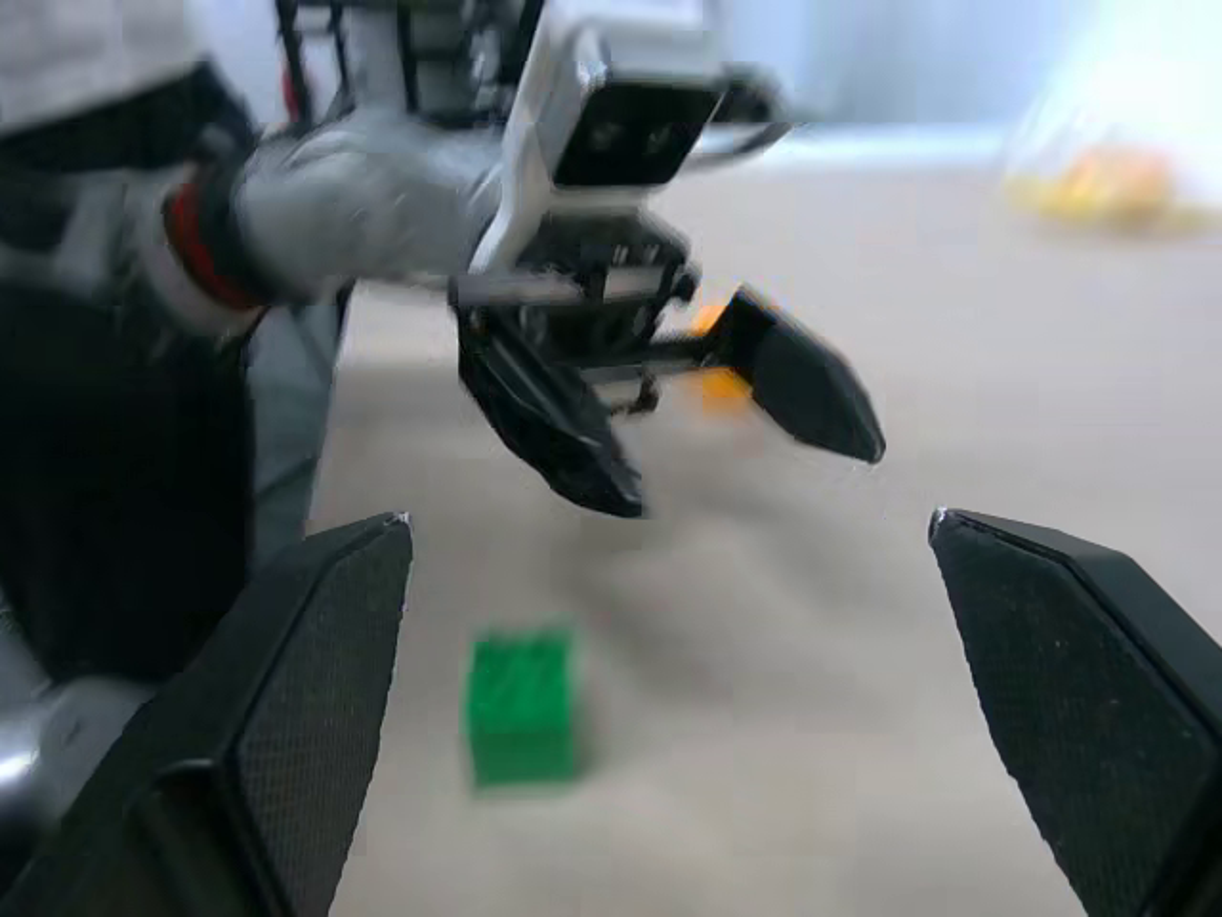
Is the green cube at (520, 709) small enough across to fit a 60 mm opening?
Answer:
Yes.
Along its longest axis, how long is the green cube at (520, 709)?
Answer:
4.2 cm.
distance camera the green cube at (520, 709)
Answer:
19.8 cm.
